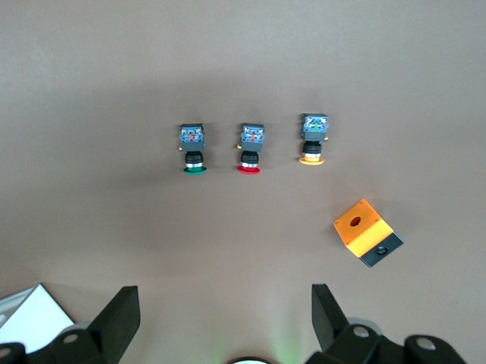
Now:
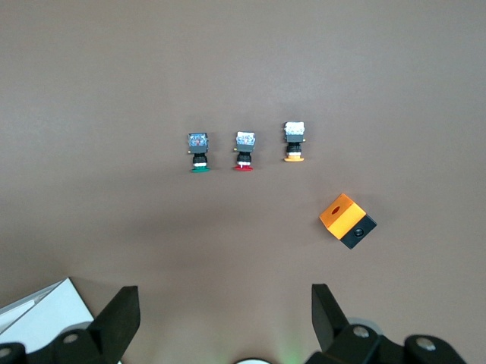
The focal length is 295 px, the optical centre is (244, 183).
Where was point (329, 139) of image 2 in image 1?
[356, 135]
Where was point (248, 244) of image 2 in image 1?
[250, 251]
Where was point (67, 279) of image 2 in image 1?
[39, 285]
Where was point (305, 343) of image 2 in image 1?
[305, 343]
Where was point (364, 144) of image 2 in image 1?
[396, 143]
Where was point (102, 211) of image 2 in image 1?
[74, 214]
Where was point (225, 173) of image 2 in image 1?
[226, 172]
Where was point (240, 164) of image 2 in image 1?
[244, 165]
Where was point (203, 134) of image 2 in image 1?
[198, 127]
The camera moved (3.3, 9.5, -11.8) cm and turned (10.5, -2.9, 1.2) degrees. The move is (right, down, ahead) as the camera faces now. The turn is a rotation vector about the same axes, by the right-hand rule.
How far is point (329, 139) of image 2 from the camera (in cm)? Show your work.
In image 1: (356, 135)
Lens distortion: small
Corrected for the turn = (356, 135) rotated by (-10.5, 2.9, -1.2) degrees = (371, 187)
Disparity in y = 187 − 139 = 48 px
Pixels from centre = 187 − 183 = 4 px
Depth = (focal length × move down − pixels from centre × move ahead) ÷ disparity = (295 × 9.5 − 4 × (-11.8)) ÷ 48 = (2802.5 − (-47.2)) ÷ 48 = 2849.7 ÷ 48 = 59.4 cm
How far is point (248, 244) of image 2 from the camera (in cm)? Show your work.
In image 1: (250, 251)
Lens distortion: small
Corrected for the turn = (250, 251) rotated by (-10.5, 2.9, -1.2) degrees = (268, 311)
Disparity in y = 311 − 244 = 67 px
Pixels from centre = 311 − 183 = 128 px
Depth = (focal length × move down − pixels from centre × move ahead) ÷ disparity = (295 × 9.5 − 128 × (-11.8)) ÷ 67 = (2802.5 − (-1510.4)) ÷ 67 = 4312.9 ÷ 67 = 64.4 cm
